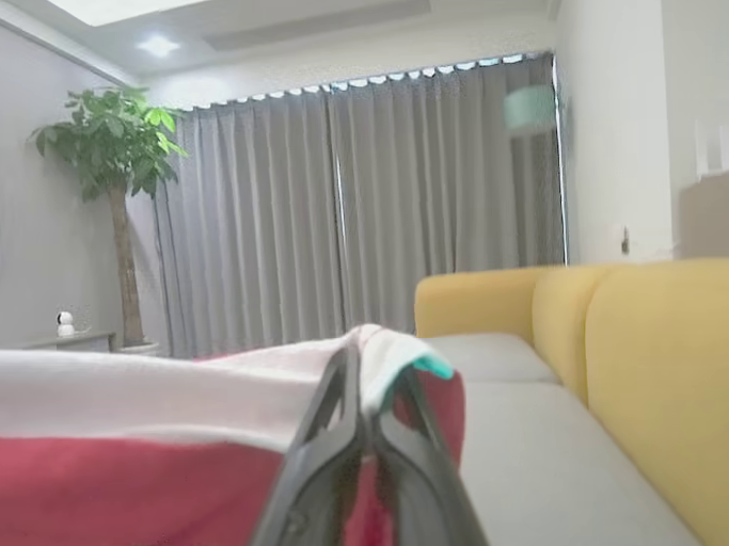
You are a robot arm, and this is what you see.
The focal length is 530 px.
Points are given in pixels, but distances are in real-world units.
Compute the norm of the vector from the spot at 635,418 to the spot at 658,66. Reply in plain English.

Roughly 1.22 metres in a straight line.

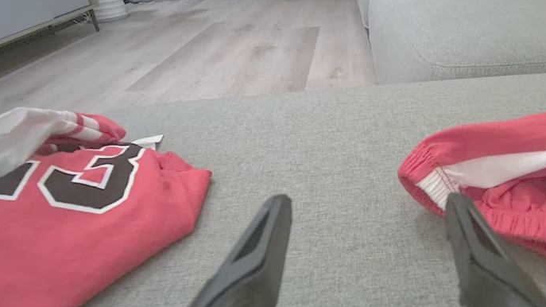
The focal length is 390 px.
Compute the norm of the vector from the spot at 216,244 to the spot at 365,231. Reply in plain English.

Roughly 0.08 metres in a straight line.

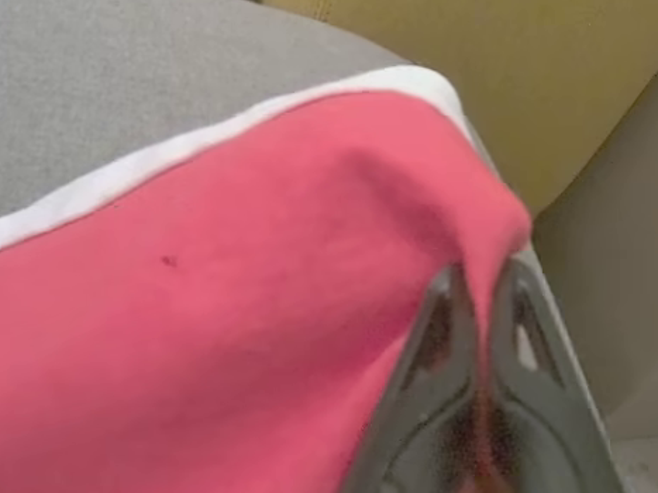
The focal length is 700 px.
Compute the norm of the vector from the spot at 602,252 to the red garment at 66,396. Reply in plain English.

Roughly 0.57 metres in a straight line.

